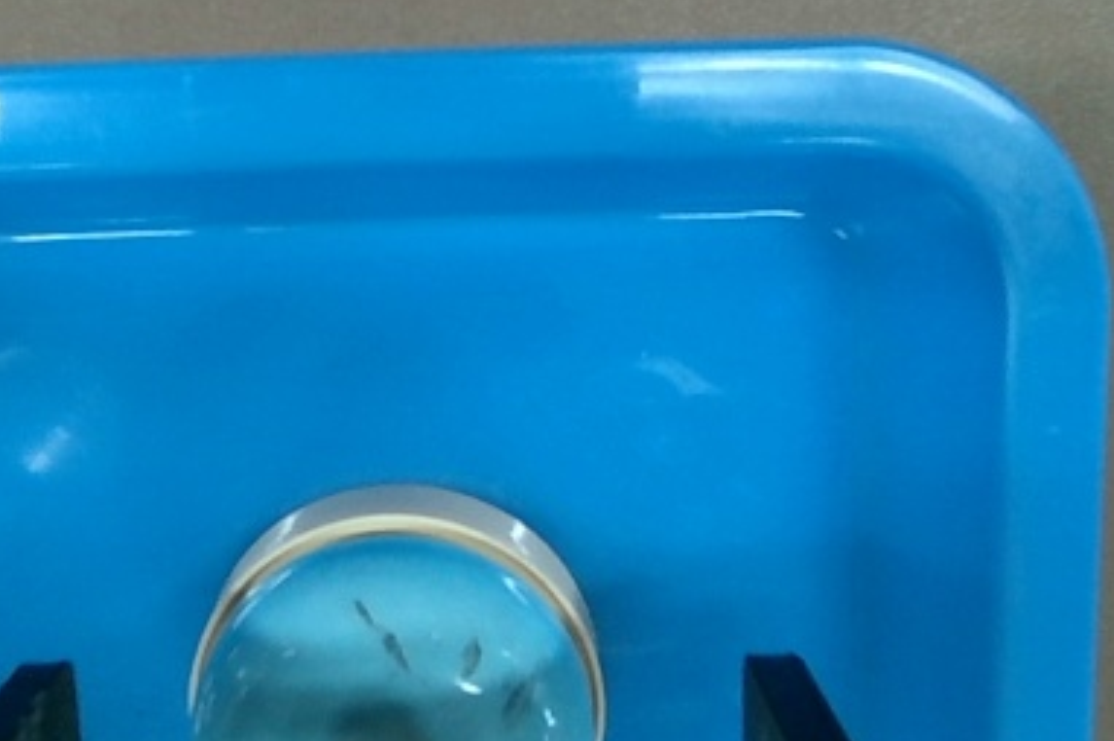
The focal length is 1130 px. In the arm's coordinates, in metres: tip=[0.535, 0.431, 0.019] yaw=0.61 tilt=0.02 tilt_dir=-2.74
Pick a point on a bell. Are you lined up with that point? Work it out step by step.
Bell: pixel (400, 710)
Where the gripper would land: (410, 677)
Offset right in the picture: about 0.000 m
Offset up in the picture: about 0.003 m
Picture right, in the arm's axes = (cos(yaw), sin(yaw)) = (cos(0.61), sin(0.61)) = (0.820, 0.573)
Picture up, in the arm's axes = (-sin(yaw), cos(yaw)) = (-0.573, 0.820)
Move = offset right * picture right + offset up * picture up = 0.000 * (0.820, 0.573) + 0.003 * (-0.573, 0.820) = (-0.002, 0.002) m
New position = tip + move = (0.535, 0.431) + (-0.002, 0.002) = (0.533, 0.433) m
Distance to move = sqrt((-0.002)^2 + 0.002^2) = 0.003 m
Lined up (within 0.02 m)? 0.003 < 0.02, so yes
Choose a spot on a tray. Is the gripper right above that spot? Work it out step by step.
Tray: pixel (418, 118)
Where the gripper would land: (410, 677)
Offset right in the picture: about 0.003 m
Offset up in the picture: about 0.081 m
Picture right, in the arm's axes = (cos(yaw), sin(yaw)) = (cos(0.61), sin(0.61)) = (0.820, 0.573)
Picture up, in the arm's axes = (-sin(yaw), cos(yaw)) = (-0.573, 0.820)
Move = offset right * picture right + offset up * picture up = 0.003 * (0.820, 0.573) + 0.081 * (-0.573, 0.820) = (-0.044, 0.068) m
New position = tip + move = (0.535, 0.431) + (-0.044, 0.068) = (0.491, 0.499) m
Distance to move = sqrt((-0.044)^2 + 0.068^2) = 0.081 m
Lined up (within 0.02 m)? 0.081 >= 0.02, so no
